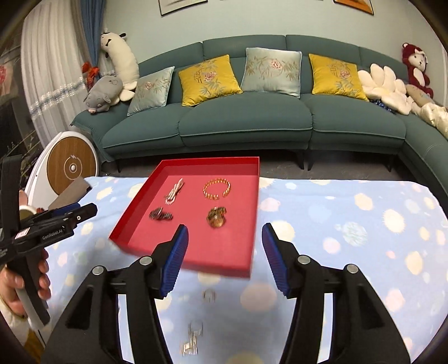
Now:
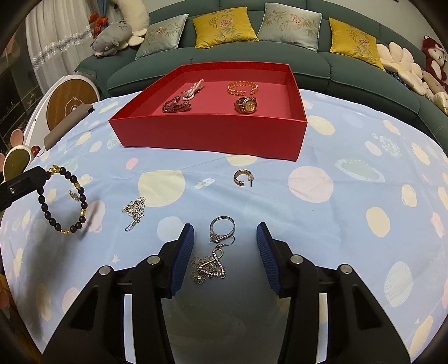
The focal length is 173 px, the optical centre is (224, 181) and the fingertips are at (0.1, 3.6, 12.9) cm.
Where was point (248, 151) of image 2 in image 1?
[214, 271]
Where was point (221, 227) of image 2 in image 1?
[195, 326]
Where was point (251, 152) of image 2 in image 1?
[216, 272]
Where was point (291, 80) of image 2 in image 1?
[258, 178]
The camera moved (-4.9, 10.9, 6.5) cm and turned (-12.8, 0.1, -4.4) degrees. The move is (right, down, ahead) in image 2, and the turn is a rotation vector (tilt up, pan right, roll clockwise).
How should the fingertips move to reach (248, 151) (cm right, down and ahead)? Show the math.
Same point in image 1: (214, 271)
Lens distortion: too large to triangulate
Depth ≈ 17.5 cm
Right of the camera ≈ 2.5 cm
Down from the camera ≈ -3.2 cm
From the fingertips = (right, down, depth) - fingertips = (2.5, -3.2, 17.5) - (0.1, 3.6, 12.9) = (2.4, -6.8, 4.6) cm
Between the fingers? no
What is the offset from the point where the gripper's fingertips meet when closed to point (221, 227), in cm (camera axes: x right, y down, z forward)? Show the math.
Same point in image 1: (195, 326)
Lens distortion: too large to triangulate
Depth ≈ 13.4 cm
Right of the camera = (x - centre x) * depth / focal length = (221 - 224) * 13.4 / 173 = -0.2 cm
Down from the camera = (y - centre y) * depth / focal length = (227 - 181) * 13.4 / 173 = 3.6 cm
From the fingertips = (right, down, depth) - fingertips = (-0.2, 3.6, 13.4) - (0.1, 3.6, 12.9) = (-0.3, 0.0, 0.5) cm
Between the fingers? yes
